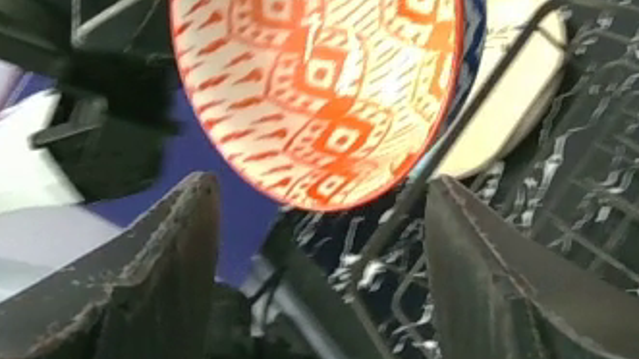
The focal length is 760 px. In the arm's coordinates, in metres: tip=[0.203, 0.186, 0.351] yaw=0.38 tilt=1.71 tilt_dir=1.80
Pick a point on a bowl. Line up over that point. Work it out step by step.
Bowl: pixel (319, 16)
Where the gripper would land: below the picture
Gap right in the picture ≈ -0.015 m
Gap up in the picture ≈ 0.093 m
Picture right, in the arm's axes = (cos(yaw), sin(yaw)) = (cos(0.38), sin(0.38)) = (0.929, 0.371)
Picture up, in the arm's axes = (-sin(yaw), cos(yaw)) = (-0.371, 0.929)
Move = gap right * picture right + gap up * picture up = -0.015 * (0.929, 0.371) + 0.093 * (-0.371, 0.929) = (-0.048, 0.081) m
New position = tip + move = (0.203, 0.186) + (-0.048, 0.081) = (0.155, 0.267) m
Distance to move = sqrt((-0.048)^2 + 0.081^2) = 0.094 m
Already lined up (within 0.02 m)? 0.094 >= 0.02, so no
